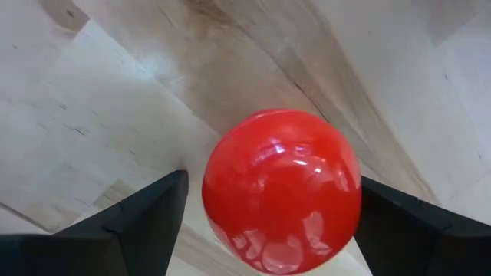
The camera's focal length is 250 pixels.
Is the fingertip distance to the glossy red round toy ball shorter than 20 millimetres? no
